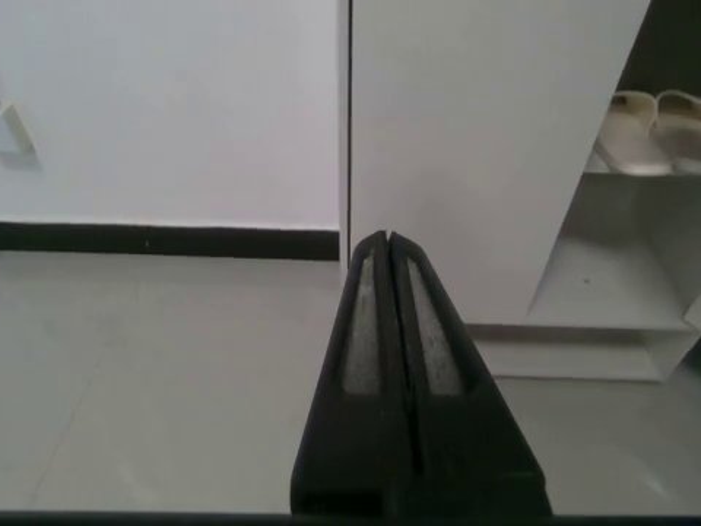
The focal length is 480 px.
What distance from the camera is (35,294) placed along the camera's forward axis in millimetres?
855

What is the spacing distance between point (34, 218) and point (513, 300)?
84.4cm

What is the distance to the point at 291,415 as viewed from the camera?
27.50 inches

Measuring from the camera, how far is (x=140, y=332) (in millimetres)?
800

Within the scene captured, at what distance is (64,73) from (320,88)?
0.373 meters

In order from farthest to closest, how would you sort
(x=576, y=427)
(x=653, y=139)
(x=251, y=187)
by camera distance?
(x=251, y=187) → (x=576, y=427) → (x=653, y=139)

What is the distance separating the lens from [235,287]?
0.872 metres

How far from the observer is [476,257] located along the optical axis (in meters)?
0.566

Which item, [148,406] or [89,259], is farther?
[89,259]

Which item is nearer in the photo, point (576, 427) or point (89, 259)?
point (576, 427)

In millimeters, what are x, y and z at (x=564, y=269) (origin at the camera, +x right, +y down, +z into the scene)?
(317, 10, 716)

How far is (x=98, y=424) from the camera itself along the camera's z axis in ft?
2.247

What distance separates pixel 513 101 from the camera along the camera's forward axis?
436 millimetres

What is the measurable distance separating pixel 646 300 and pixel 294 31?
0.613 meters

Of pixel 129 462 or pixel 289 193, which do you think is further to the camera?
pixel 289 193

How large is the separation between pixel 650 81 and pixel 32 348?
102.1 centimetres

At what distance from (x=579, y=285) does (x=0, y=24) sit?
885 millimetres

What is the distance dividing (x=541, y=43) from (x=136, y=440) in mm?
684

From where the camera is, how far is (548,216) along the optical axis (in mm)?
526

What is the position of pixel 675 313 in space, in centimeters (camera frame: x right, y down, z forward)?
(44.3, 6.9, 65.4)

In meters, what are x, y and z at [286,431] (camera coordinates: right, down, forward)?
(-0.092, 0.241, 0.682)

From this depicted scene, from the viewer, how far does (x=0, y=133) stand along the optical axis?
74.5cm

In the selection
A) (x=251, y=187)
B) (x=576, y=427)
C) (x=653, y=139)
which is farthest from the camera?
(x=251, y=187)
